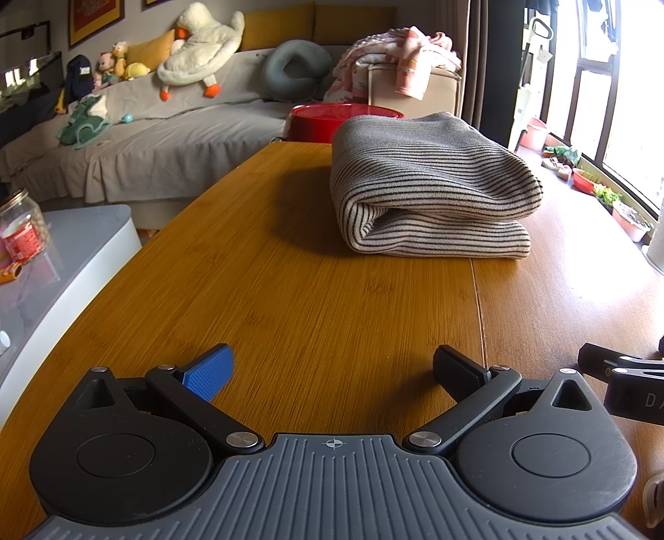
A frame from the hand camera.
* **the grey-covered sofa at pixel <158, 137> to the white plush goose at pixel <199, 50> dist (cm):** 68
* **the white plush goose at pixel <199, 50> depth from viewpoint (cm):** 117
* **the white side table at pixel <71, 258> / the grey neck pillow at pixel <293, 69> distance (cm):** 118
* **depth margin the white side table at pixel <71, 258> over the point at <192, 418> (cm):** 37
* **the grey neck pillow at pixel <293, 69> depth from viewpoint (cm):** 115
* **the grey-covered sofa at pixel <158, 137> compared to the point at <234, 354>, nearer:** point at <234, 354>
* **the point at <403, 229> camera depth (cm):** 21
